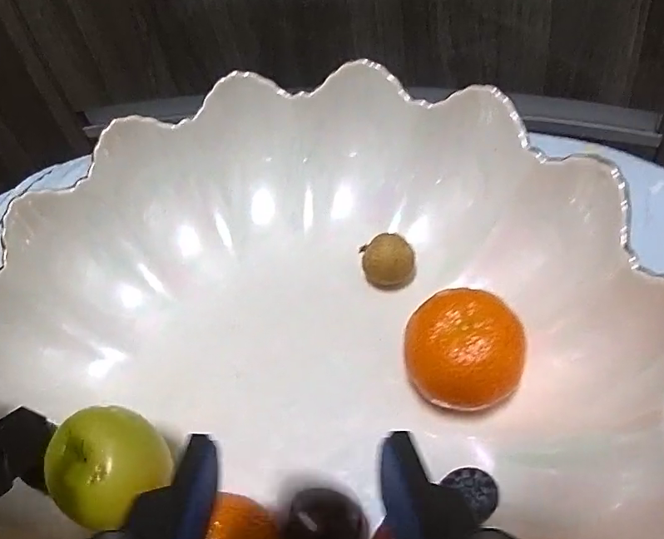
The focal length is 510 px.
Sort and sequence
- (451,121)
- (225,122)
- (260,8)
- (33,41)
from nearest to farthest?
(451,121) < (225,122) < (260,8) < (33,41)

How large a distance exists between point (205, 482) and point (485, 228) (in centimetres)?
15.9

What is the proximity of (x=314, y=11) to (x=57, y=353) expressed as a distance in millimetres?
319

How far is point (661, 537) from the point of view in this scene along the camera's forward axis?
10.2 centimetres

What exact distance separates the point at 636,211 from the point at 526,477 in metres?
0.16

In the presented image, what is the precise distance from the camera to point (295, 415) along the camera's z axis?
200 mm

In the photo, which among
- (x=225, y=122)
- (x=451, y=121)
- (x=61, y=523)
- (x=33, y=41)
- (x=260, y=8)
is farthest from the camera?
(x=33, y=41)

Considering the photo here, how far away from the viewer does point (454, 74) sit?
0.40 metres

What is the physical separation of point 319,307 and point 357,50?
265 mm

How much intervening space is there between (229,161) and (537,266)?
0.495ft

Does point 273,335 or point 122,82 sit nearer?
point 273,335

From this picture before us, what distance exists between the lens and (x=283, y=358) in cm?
21.6

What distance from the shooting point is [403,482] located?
0.10m

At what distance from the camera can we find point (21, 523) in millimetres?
154

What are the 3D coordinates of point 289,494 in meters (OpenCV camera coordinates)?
(-0.015, 0.084, 0.179)

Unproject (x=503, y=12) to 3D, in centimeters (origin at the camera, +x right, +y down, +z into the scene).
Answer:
(13.3, -19.9, 34.4)

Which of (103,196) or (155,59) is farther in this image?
(155,59)

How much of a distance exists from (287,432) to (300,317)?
54 millimetres

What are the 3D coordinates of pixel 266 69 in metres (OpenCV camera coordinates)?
(-0.056, -0.179, 0.431)

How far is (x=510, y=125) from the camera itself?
7.96 inches

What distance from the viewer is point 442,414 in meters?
0.19

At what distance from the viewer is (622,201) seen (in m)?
0.17

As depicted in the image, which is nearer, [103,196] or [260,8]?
[103,196]
